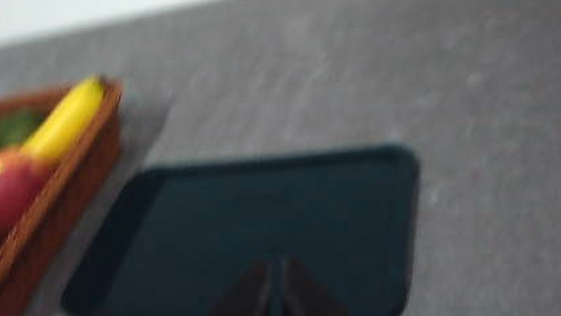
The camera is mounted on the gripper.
The dark teal tray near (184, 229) lies ahead of the gripper tips, along the gripper axis, by 0.327 metres.
The left-right offset of the dark teal tray with respect to the end effector is 0.073 metres left.
